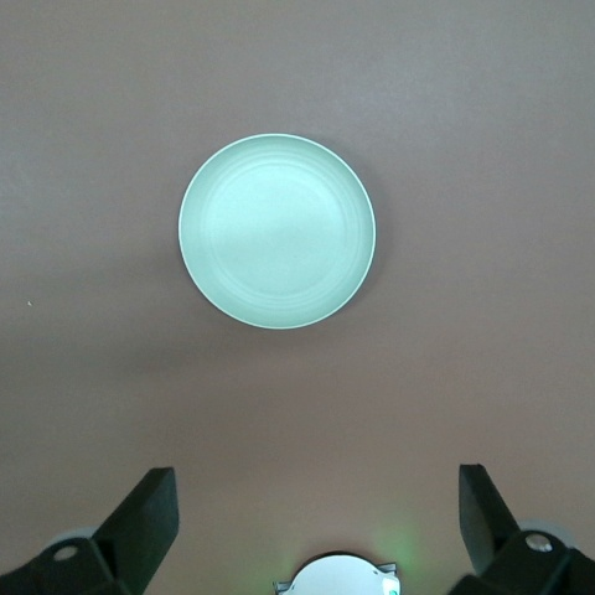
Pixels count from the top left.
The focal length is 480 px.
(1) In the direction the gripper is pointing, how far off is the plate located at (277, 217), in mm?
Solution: ~412 mm
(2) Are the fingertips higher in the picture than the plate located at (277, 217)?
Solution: no
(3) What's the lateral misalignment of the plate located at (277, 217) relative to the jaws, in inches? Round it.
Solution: 3 in left
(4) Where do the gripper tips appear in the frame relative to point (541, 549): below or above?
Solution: above
